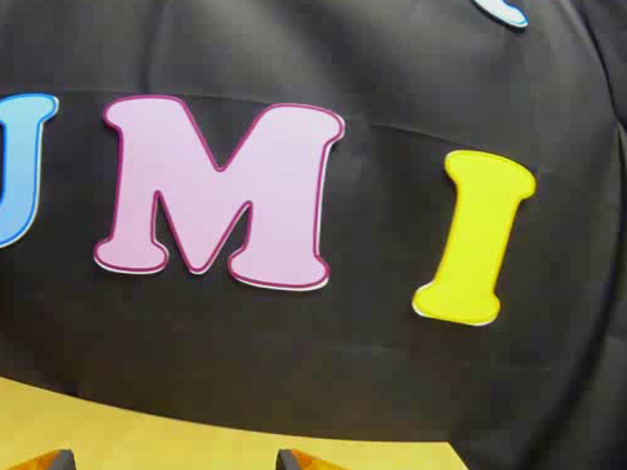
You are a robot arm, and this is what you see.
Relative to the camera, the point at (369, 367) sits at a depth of 65 cm.
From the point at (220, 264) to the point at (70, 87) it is 43 cm.
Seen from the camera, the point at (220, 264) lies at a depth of 60 cm.
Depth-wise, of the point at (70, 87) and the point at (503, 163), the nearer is the point at (70, 87).
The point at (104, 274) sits 58 cm from the camera.
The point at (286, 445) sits 61 cm from the camera.
